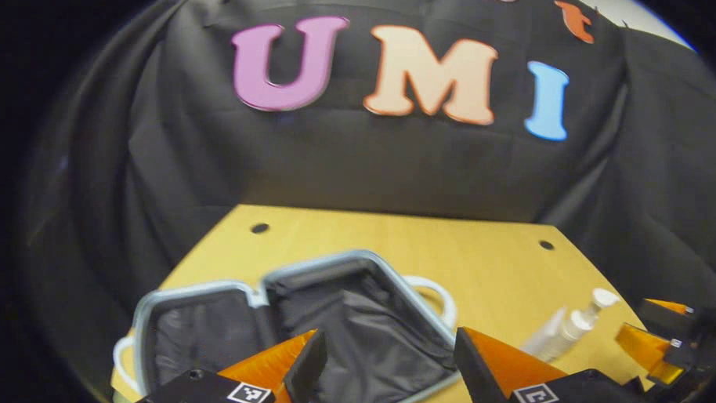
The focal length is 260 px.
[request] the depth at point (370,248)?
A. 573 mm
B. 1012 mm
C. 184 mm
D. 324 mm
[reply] A. 573 mm
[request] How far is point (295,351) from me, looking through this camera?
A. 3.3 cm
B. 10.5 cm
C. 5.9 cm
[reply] B. 10.5 cm
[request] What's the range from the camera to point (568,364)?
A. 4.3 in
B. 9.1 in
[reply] B. 9.1 in
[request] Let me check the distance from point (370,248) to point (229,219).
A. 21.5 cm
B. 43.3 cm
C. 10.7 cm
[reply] B. 43.3 cm
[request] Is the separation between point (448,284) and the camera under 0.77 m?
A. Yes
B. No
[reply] A. Yes
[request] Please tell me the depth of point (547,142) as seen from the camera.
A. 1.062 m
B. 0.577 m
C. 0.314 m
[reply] B. 0.577 m
